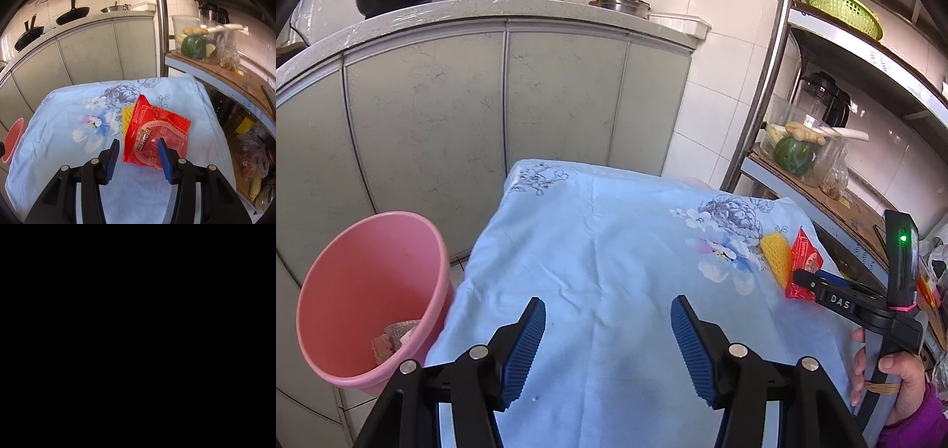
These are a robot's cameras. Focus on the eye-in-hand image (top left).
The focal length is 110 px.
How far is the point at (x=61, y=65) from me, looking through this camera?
0.502 meters
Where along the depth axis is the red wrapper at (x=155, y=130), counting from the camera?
0.120 meters
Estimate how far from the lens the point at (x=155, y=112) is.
0.126 meters
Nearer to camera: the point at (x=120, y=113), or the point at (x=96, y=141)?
the point at (x=96, y=141)
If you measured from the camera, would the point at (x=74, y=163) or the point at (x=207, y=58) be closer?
the point at (x=74, y=163)
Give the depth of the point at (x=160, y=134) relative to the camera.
0.120 meters
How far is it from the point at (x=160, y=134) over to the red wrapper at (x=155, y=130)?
0.007 meters
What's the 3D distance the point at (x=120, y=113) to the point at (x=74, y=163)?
0.130 meters
